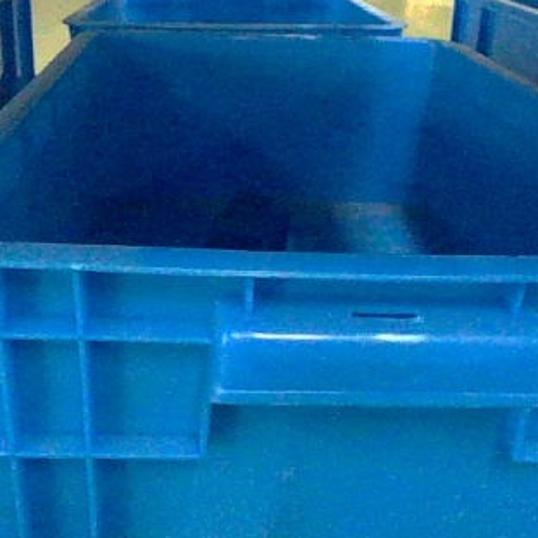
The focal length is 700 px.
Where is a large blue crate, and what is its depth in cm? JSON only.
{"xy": [190, 6], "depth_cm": 101.9}
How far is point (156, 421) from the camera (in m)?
0.232
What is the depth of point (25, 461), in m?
0.235
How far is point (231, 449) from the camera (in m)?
0.239
